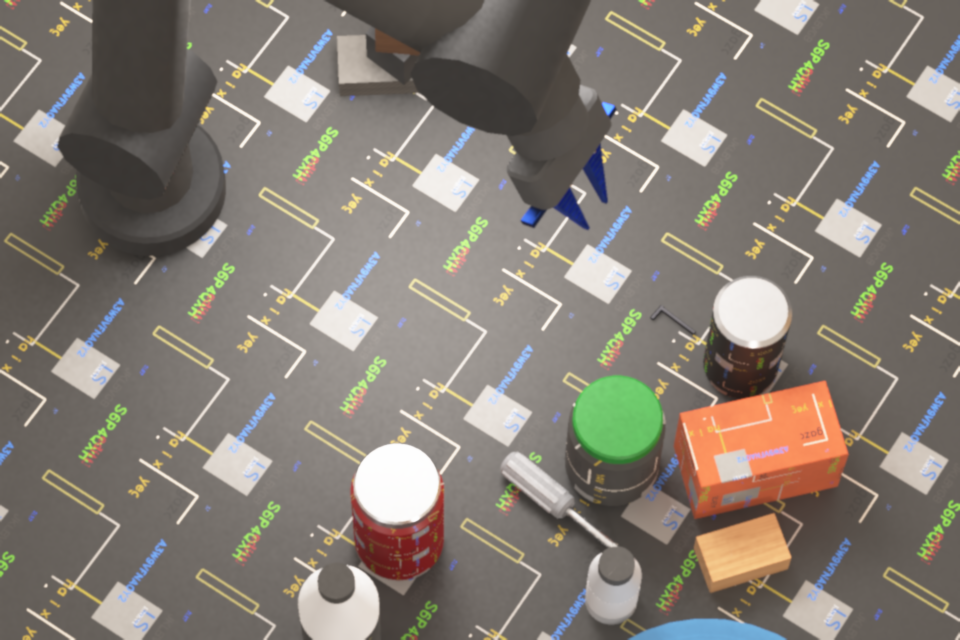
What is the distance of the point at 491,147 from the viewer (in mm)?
2781

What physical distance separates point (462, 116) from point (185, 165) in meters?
0.457

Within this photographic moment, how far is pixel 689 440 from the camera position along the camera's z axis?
101.80 inches

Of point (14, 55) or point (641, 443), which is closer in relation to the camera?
point (641, 443)

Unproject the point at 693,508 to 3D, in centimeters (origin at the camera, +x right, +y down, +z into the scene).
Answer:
(18.2, 16.1, 263.3)

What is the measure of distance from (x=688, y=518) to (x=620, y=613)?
0.116m

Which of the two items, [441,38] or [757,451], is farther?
[757,451]

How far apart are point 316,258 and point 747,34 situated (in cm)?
45.2

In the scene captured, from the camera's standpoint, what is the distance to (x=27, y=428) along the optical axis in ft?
8.753

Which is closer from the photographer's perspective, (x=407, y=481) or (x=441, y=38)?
(x=441, y=38)

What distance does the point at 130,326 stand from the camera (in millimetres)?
2707

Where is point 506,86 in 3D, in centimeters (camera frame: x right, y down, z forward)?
(1.9, -16.8, 222.1)

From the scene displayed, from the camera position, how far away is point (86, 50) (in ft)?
9.238

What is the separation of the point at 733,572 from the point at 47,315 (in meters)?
0.643

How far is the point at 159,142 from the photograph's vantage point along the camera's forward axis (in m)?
2.575

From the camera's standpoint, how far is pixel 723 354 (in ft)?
8.573

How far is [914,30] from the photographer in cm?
283.3
